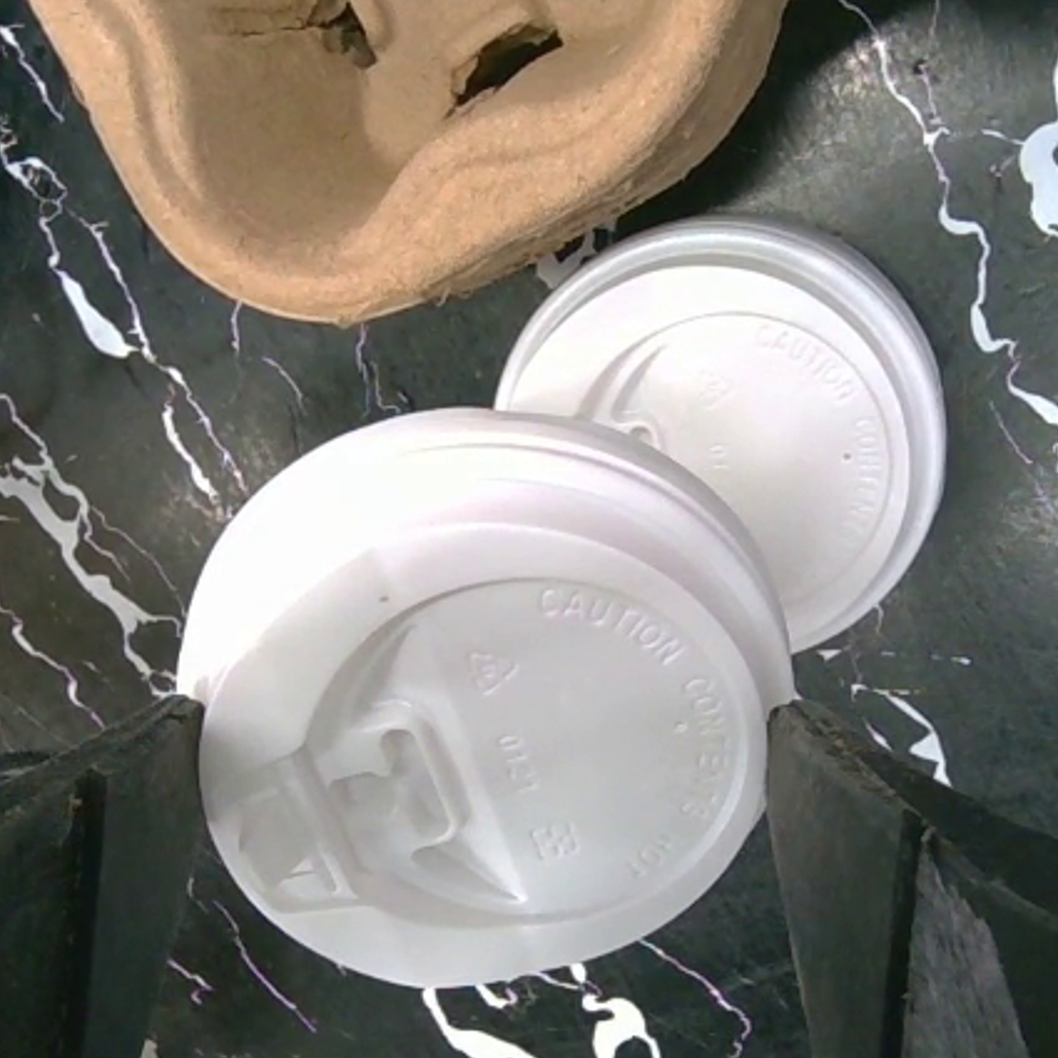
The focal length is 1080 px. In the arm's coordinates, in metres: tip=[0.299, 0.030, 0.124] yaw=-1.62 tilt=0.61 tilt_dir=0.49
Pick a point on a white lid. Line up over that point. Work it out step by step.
White lid: pixel (733, 344)
Going straight down, the gripper lands at: (482, 721)
Error right in the picture ≈ 0.020 m
Error up in the picture ≈ 0.043 m
Picture right, in the arm's axes = (cos(yaw), sin(yaw)) = (cos(-1.62), sin(-1.62)) = (-0.049, -0.999)
Picture up, in the arm's axes = (-sin(yaw), cos(yaw)) = (0.999, -0.049)
Move = error right × picture right + error up × picture up = 0.020 × (-0.049, -0.999) + 0.043 × (0.999, -0.049) = (0.042, -0.022) m
Target = tip + move = (0.299, 0.030) + (0.042, -0.022) = (0.341, 0.008) m
Length of the move = √(0.042² + (-0.022)²) = 0.047 m
Lined up already (within 0.02 m)? 0.047 ≥ 0.02, so no
